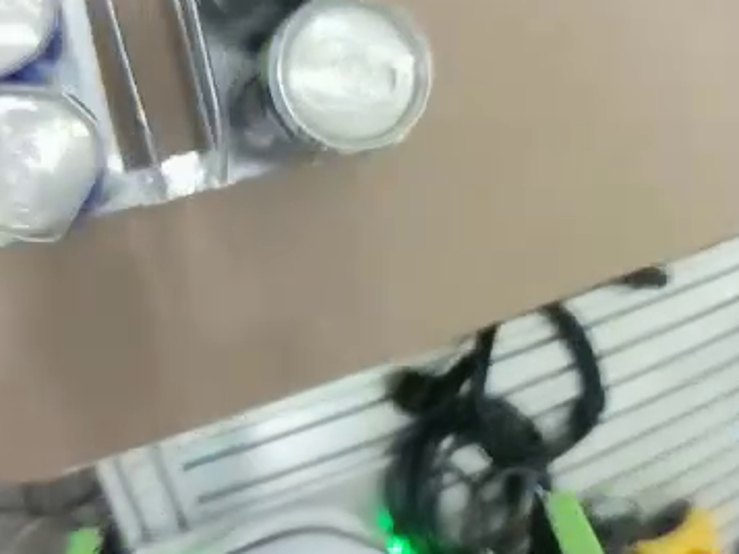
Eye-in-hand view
the spot at pixel (541, 278) camera depth: 17.5 in.
depth diff the spot at pixel (640, 313) - the spot at pixel (431, 321): 8.1 in.
the spot at pixel (61, 216) → the spot at pixel (690, 125) length: 15.9 in.
the spot at pixel (541, 278) to the spot at pixel (576, 323) straight line: 7.1 in.
estimated depth of the spot at pixel (21, 96): 8.6 in.
larger camera distance the spot at pixel (576, 323) or the spot at pixel (61, 216): The spot at pixel (576, 323).
